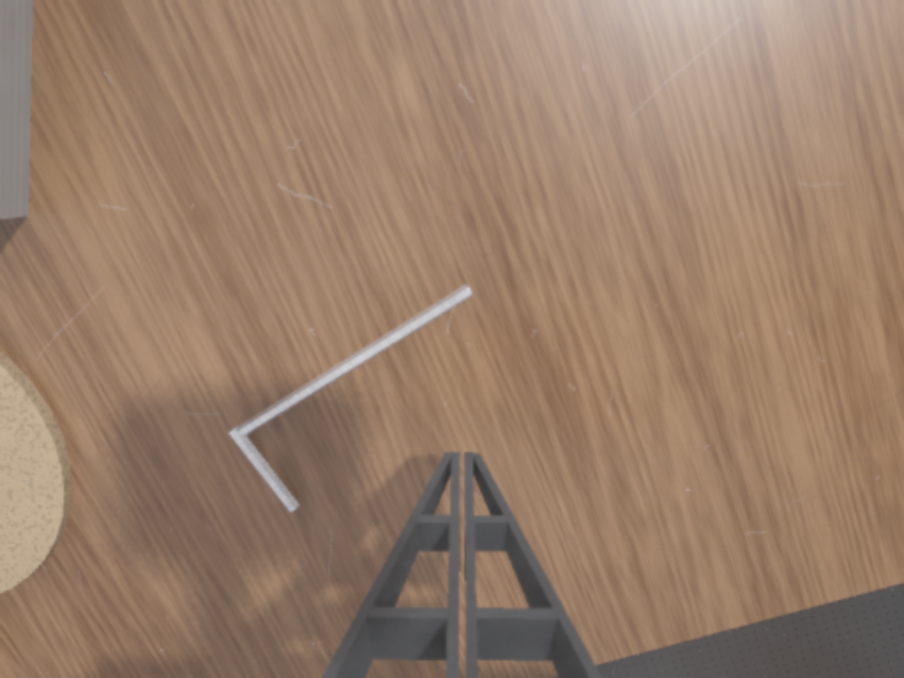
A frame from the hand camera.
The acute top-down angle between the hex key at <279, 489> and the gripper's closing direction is 33 deg.
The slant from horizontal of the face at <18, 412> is 0 deg.
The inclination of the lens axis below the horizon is 74 deg.
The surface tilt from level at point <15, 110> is 90 deg.
